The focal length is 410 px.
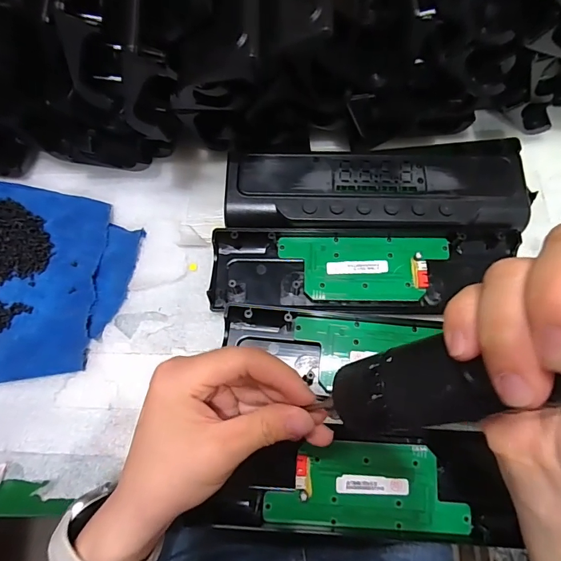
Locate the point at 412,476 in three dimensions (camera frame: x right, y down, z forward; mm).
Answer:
(91, 134, 282)

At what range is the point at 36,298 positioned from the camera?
34.1 cm

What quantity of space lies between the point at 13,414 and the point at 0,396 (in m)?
0.02

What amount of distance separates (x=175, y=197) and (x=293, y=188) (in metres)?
0.11

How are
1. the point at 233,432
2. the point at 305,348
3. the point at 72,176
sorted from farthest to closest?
the point at 72,176 > the point at 305,348 > the point at 233,432

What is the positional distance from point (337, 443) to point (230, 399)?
0.09 m

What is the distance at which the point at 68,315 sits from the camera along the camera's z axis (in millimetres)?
330

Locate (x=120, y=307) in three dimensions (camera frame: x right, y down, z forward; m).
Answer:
(-0.133, 0.023, 0.341)

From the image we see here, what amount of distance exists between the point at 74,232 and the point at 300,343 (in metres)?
0.22

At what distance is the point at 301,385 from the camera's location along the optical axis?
0.22 metres

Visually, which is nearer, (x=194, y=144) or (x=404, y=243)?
(x=404, y=243)

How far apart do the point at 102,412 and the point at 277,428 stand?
0.16 m

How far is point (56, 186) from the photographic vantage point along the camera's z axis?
389 millimetres

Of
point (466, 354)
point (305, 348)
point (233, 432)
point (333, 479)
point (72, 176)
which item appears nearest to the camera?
point (466, 354)

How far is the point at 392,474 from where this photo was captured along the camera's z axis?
11.15 inches

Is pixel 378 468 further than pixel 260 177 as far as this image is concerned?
No

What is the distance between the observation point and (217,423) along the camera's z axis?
22.2 centimetres

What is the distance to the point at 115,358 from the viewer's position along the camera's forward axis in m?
0.32

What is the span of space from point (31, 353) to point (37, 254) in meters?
0.08

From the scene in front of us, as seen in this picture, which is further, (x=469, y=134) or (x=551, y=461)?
(x=469, y=134)

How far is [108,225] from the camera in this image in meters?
0.36

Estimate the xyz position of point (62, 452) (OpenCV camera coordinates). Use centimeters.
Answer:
(-16.1, 12.7, 30.3)

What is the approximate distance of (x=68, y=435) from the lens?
306 millimetres
